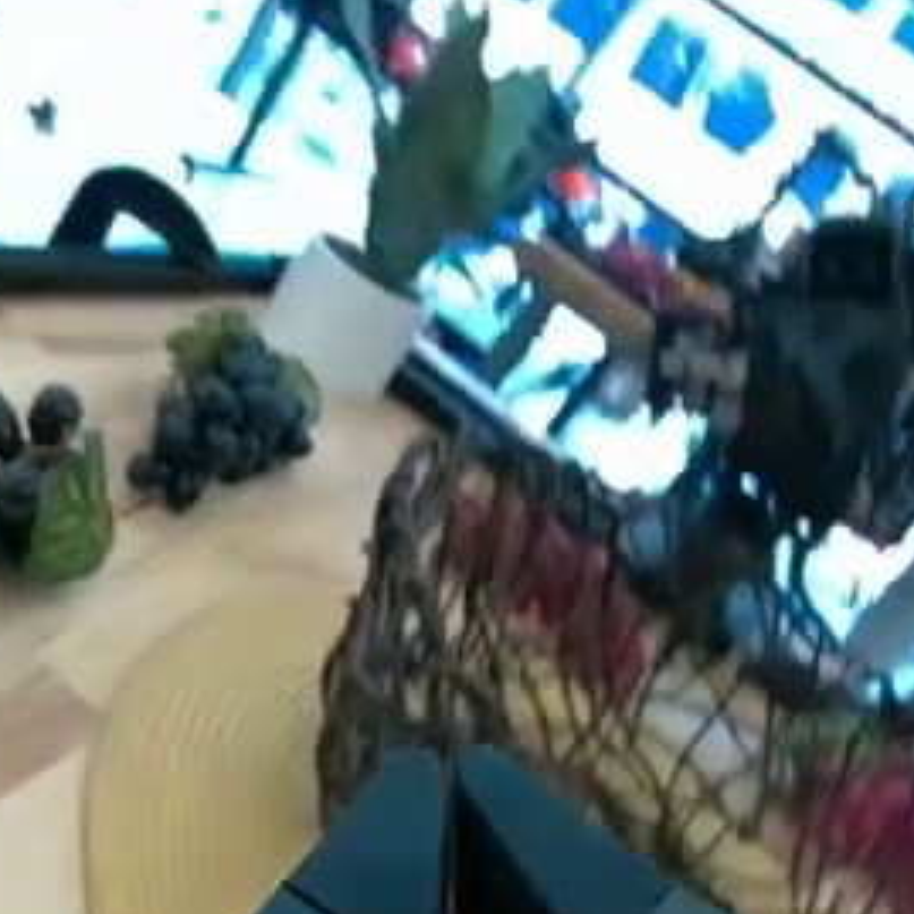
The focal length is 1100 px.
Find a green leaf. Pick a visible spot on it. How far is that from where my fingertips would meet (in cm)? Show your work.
Where the fingertips would meet: at (442, 798), depth ≈ 11.0 cm
Green leaf: at (76, 521), depth ≈ 36.6 cm
Ahead = object depth - fingertip depth = 36.6 - 11.0 = 25.6 cm
Right of the fingertips ≈ -9.8 cm
Down from the fingertips ≈ -4.7 cm
Distance = sqrt(ahead^2 + right^2 + down^2) = sqrt(25.6^2 + (-9.8)^2 + (-4.7)^2) = 27.8 cm
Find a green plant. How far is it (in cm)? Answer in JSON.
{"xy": [477, 141], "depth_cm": 63.1}
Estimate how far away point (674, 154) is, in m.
3.24
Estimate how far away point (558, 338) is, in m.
2.08
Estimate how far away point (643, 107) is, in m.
3.24
